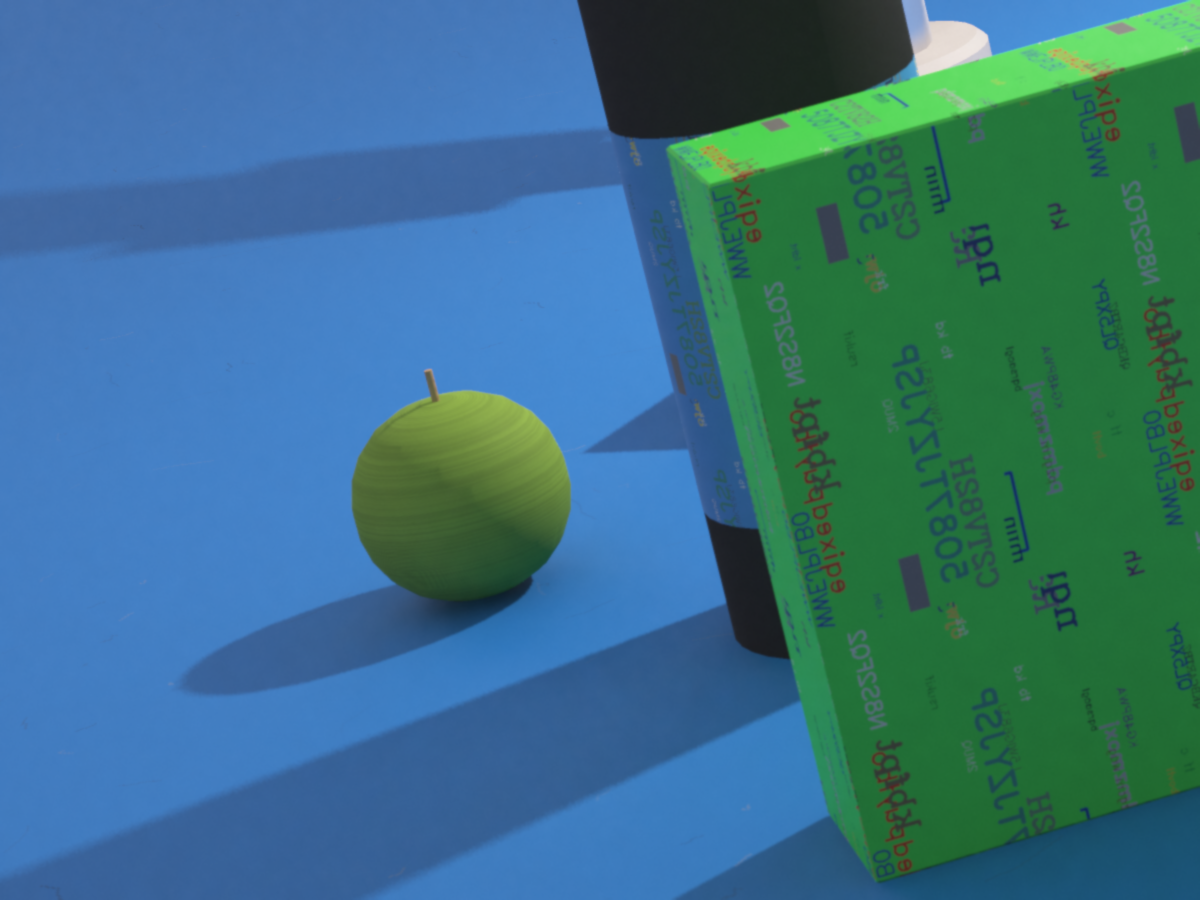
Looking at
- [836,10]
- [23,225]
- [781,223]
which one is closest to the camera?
[781,223]

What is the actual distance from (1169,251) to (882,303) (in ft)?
0.231

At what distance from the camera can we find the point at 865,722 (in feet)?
3.285

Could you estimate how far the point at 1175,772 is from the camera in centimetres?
101.8

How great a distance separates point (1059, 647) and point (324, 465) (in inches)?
20.89

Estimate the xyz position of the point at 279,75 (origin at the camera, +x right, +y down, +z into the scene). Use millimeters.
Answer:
(-174, -203, 2255)

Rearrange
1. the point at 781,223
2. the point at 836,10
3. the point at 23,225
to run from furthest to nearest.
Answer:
the point at 23,225 → the point at 836,10 → the point at 781,223

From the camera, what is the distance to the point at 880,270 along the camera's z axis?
975mm

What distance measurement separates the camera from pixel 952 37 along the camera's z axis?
69.16 inches

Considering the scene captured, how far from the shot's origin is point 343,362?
5.333ft

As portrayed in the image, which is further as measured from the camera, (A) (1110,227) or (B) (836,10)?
(B) (836,10)

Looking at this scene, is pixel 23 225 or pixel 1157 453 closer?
pixel 1157 453

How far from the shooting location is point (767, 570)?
46.16 inches

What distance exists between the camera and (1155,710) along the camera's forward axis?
1014 mm

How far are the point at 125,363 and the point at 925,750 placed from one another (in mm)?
764

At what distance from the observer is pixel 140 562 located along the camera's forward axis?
1.430 meters

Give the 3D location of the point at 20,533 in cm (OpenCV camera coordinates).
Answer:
(-20.9, 3.0, 150.3)

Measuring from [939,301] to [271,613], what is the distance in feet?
1.359

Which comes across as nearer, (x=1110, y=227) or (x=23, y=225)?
(x=1110, y=227)

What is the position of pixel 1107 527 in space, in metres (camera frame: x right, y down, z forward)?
(0.122, 0.019, 1.000)

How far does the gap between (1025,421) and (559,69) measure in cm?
111.4

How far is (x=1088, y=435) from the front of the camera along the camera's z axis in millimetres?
993

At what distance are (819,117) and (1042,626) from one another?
13.4 cm
